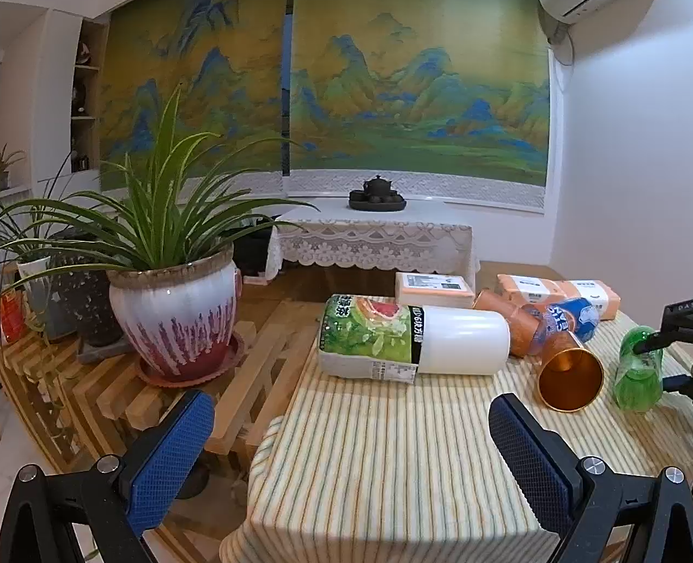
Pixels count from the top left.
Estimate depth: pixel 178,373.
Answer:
0.344 metres
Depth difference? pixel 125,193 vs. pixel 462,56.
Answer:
0.473 metres
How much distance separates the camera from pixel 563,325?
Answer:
0.361 metres
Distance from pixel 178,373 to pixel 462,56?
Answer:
1.937 metres
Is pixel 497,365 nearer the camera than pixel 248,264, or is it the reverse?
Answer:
pixel 497,365
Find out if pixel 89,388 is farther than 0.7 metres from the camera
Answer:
nope
